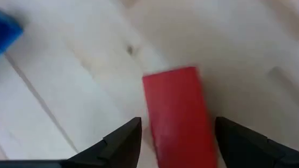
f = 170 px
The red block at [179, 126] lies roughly 1.0 in from the fingertips.
